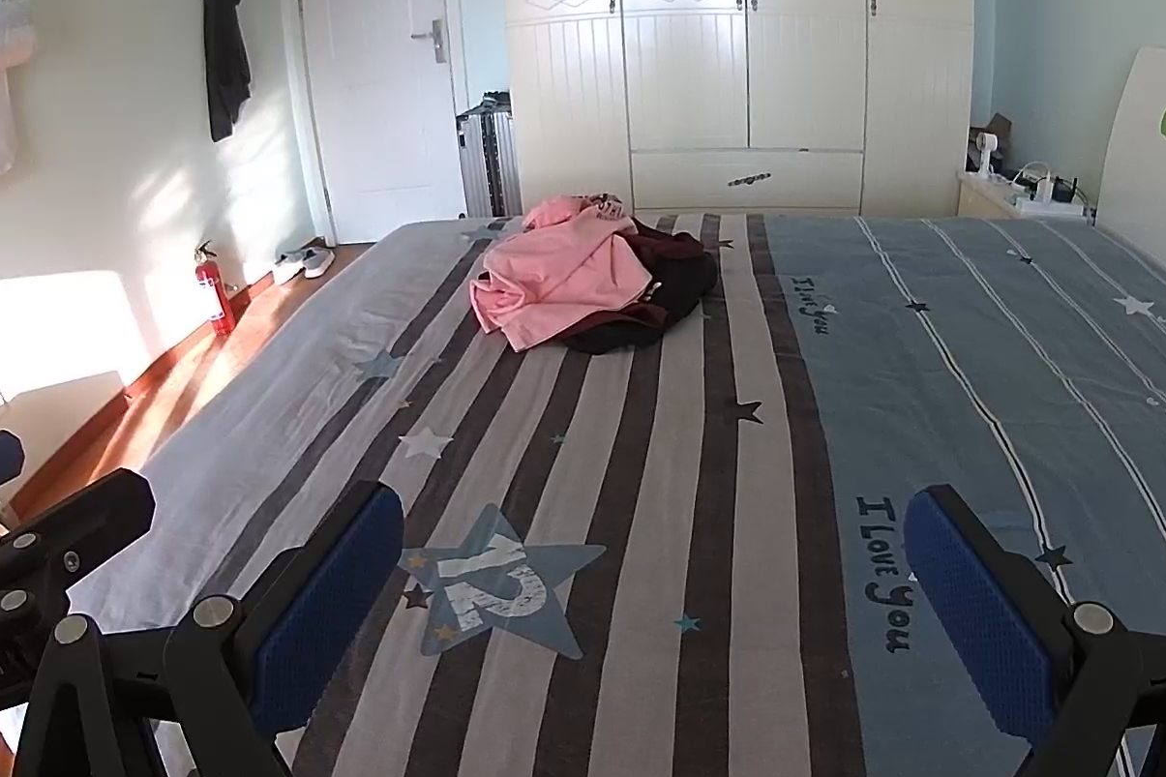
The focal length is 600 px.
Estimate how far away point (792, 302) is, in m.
0.99
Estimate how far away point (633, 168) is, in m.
1.96
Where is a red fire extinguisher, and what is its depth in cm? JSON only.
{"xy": [205, 267], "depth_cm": 187.5}
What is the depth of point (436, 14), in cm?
223.0
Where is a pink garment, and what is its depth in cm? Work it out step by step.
Pixel: (560, 272)
Edge pixels: (472, 302), (622, 239)
Span in the image = √((622 − 472)² + (302 − 239)²) = 163 px
Physical span ≈ 26.5 cm
Distance = focal length × physical span / span in the image = 600 × 26.5 / 163 = 97.5 cm
